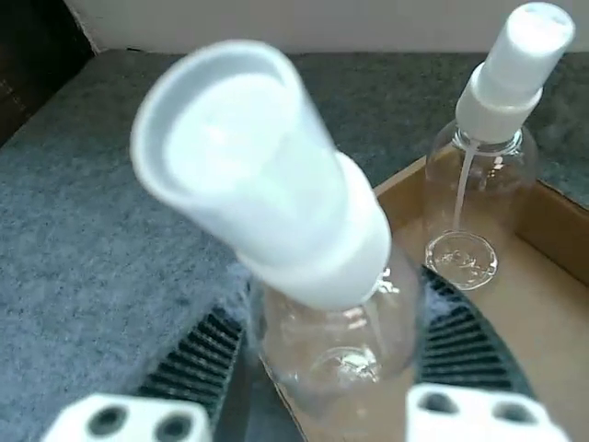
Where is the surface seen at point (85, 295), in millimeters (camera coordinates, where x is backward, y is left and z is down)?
(-278, 139, 51)

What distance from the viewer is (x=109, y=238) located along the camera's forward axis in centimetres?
30.5

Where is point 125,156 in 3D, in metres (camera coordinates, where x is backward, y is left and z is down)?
(-0.361, 0.146, -0.055)

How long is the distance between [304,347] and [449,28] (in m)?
0.303

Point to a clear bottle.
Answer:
(322,322)

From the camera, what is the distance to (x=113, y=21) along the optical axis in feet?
1.382

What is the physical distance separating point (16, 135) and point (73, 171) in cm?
11.4

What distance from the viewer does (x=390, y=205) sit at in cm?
23.1

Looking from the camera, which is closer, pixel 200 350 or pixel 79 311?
pixel 200 350

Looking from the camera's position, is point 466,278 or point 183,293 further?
point 183,293

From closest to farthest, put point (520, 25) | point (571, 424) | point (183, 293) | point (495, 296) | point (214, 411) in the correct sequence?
1. point (214, 411)
2. point (520, 25)
3. point (571, 424)
4. point (495, 296)
5. point (183, 293)

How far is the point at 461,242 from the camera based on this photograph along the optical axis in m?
0.199

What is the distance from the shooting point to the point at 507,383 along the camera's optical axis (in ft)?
0.265

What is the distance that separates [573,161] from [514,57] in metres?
0.173

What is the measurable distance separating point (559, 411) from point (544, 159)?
15.1 cm

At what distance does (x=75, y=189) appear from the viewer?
348 millimetres

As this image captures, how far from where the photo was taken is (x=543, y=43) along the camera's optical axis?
11.4 cm

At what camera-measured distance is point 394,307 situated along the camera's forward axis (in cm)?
10.3
